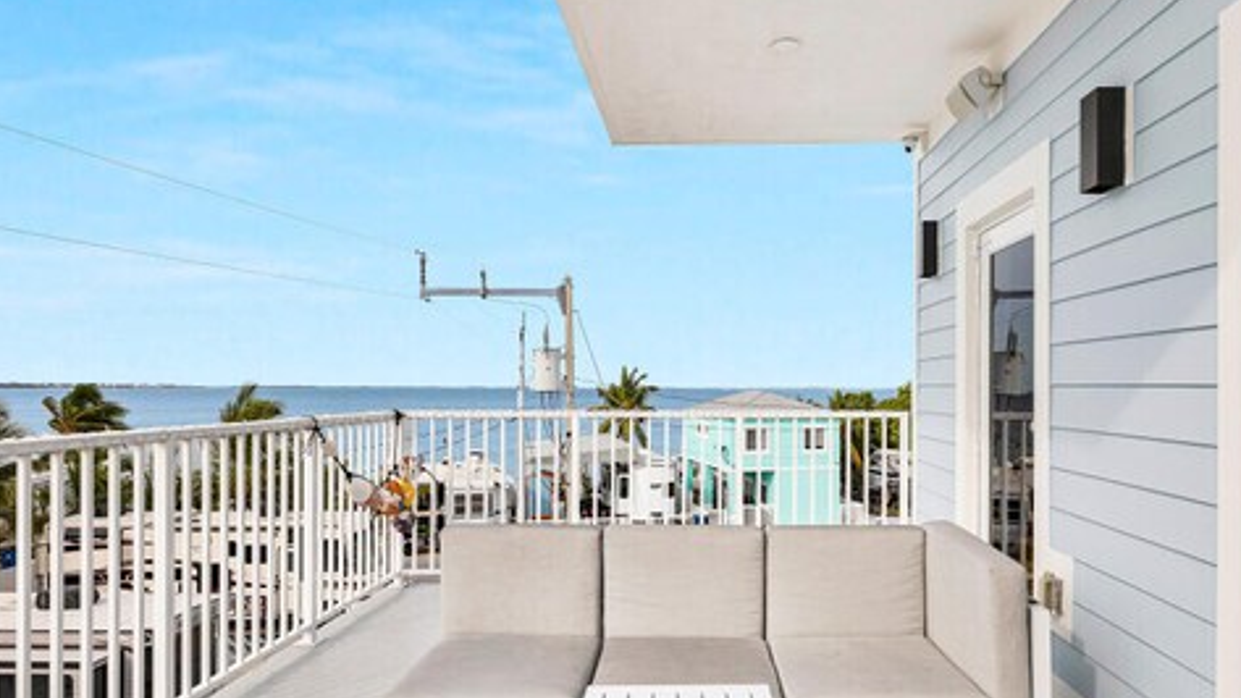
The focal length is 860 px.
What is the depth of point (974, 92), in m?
3.641
